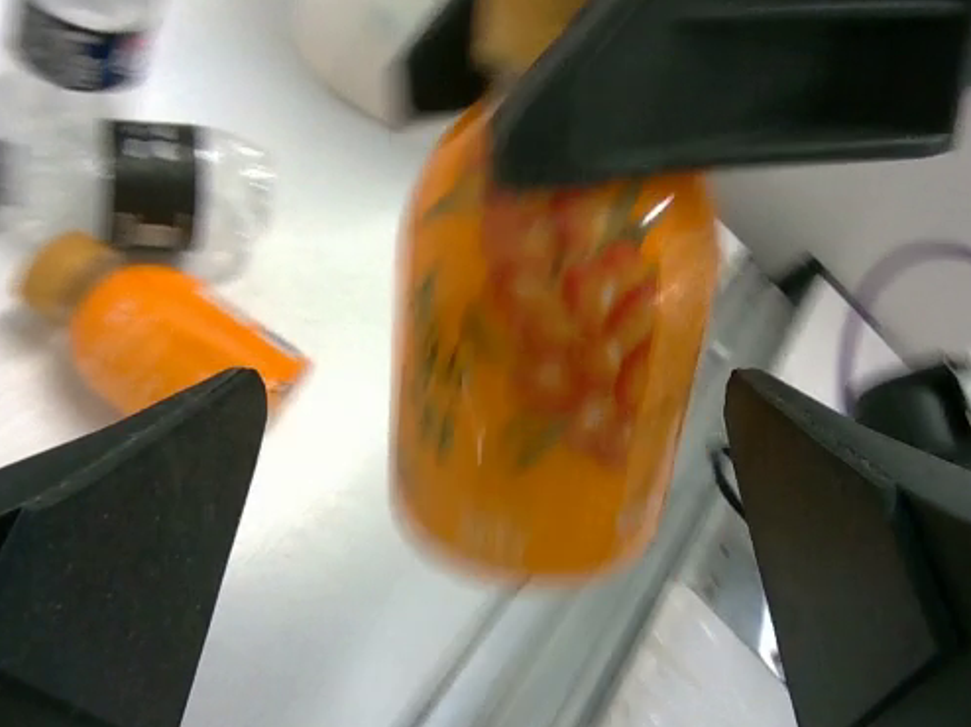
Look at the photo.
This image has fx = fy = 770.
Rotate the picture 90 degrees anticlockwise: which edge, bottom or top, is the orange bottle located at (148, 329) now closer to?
Bottom
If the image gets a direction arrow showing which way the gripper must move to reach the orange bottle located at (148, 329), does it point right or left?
Left
